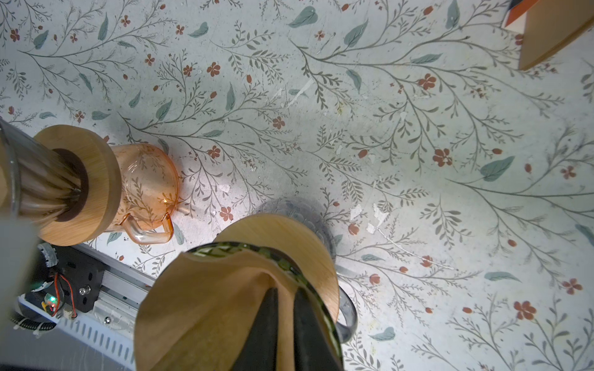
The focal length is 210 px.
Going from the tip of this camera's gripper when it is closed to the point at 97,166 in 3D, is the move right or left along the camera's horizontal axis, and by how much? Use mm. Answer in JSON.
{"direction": "left", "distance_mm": 159}

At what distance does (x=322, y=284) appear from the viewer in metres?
0.136

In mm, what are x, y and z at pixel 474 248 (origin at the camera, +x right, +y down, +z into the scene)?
(195, 65, 215)

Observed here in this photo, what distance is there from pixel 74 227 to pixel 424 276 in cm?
34.1

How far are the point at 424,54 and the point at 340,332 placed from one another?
0.861 feet

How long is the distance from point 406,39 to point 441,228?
19.2 cm

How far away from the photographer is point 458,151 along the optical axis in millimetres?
215

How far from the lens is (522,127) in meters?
0.205

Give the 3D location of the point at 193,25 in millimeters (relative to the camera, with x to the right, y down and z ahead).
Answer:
(-118, -184, 263)

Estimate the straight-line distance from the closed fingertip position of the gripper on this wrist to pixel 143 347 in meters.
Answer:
0.076

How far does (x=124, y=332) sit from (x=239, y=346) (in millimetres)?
287

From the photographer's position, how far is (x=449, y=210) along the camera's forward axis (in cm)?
21.8

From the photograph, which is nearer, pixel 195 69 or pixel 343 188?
pixel 343 188

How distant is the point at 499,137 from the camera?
208 millimetres

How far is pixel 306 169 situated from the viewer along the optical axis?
0.243m

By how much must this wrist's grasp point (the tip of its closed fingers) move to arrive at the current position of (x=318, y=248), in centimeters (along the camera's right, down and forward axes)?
(2.3, -0.7, 4.8)

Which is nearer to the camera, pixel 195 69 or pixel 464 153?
pixel 464 153

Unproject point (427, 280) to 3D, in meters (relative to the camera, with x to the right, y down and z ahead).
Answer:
(0.152, 0.101, 0.224)

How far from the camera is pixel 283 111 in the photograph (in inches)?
9.68

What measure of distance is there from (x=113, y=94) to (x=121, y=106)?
0.022 m

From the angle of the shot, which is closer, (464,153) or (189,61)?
(464,153)

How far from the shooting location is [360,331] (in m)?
0.238

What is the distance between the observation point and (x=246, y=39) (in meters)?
0.251

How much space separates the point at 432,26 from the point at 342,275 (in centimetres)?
26.9

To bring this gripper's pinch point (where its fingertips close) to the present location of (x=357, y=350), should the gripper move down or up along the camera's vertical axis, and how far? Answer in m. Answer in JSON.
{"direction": "down", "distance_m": 0.132}
